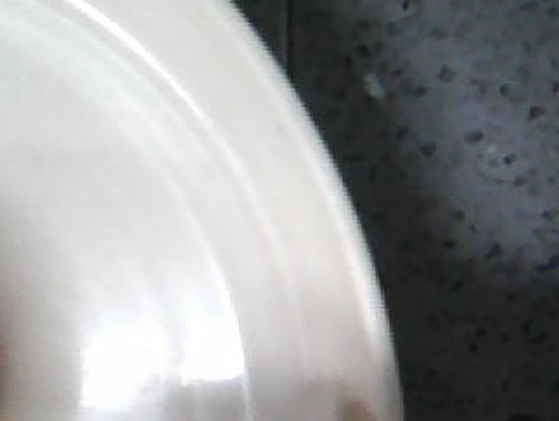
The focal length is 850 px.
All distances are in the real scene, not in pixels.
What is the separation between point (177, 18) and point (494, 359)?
71mm

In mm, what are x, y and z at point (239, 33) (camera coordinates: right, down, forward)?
(-5, -23, 116)

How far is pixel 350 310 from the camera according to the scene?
0.384 ft

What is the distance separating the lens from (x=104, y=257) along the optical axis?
153 mm

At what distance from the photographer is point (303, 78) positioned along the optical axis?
0.14 m

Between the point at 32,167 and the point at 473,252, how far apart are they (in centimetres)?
7.8

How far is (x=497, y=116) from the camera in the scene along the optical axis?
0.13 meters

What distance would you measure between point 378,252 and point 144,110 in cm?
4.5

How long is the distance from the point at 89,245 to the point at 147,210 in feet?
0.04

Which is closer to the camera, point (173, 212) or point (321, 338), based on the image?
point (321, 338)

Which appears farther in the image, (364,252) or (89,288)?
(89,288)

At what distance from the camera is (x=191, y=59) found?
13.1 cm

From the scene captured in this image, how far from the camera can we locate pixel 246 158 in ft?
0.43

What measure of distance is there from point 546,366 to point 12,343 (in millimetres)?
93

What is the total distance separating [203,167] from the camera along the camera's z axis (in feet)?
0.46

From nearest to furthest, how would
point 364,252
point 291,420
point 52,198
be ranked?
1. point 364,252
2. point 291,420
3. point 52,198

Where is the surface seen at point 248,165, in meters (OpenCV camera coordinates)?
(-0.005, -0.007, 0.132)

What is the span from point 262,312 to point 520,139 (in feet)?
0.16

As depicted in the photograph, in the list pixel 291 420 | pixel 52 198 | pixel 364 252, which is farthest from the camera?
pixel 52 198

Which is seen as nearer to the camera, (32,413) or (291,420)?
(291,420)

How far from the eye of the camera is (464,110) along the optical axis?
0.14m

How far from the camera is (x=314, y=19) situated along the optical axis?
14.2 cm

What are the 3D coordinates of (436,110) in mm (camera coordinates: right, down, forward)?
(25, -16, 136)
